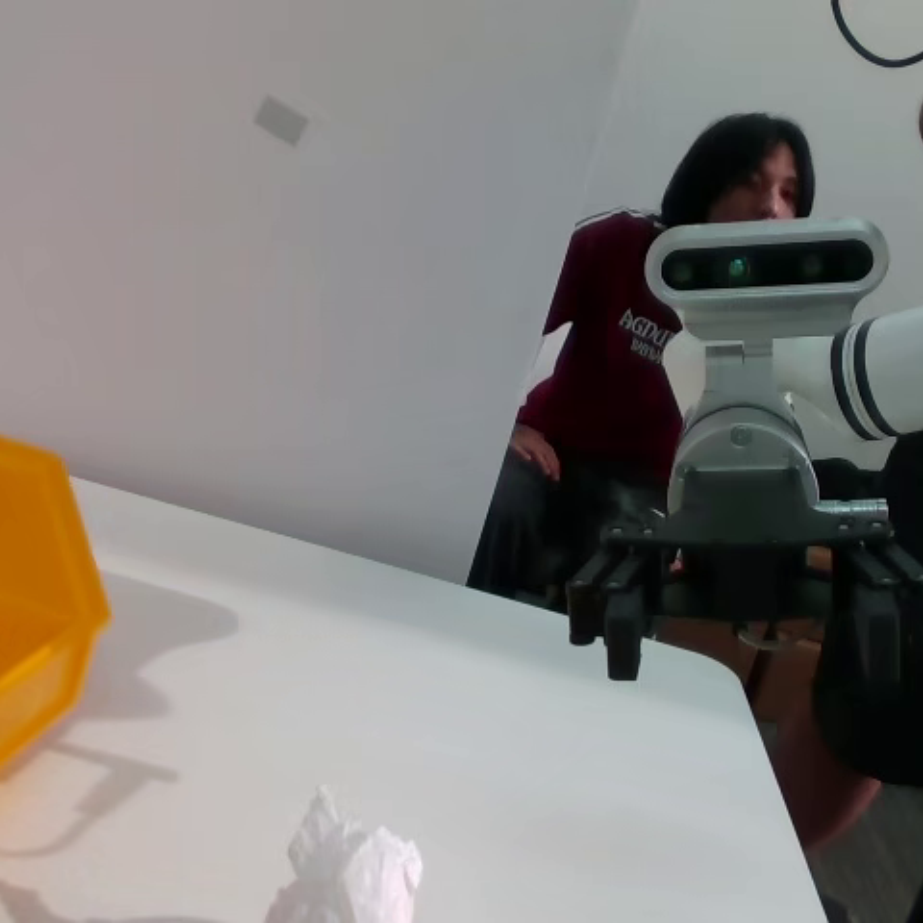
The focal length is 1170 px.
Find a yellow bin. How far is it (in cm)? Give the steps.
Position in the image: (50, 604)
Edge pixels: (50, 454), (50, 723)
Span in the image = 723 - 454 = 269 px
Real span ≈ 10.6 cm
Depth = focal length × real span / span in the image = 1170 × 10.6 / 269 = 46.1 cm
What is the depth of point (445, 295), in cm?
81.3
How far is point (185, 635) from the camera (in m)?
0.624
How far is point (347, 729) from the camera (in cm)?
58.2
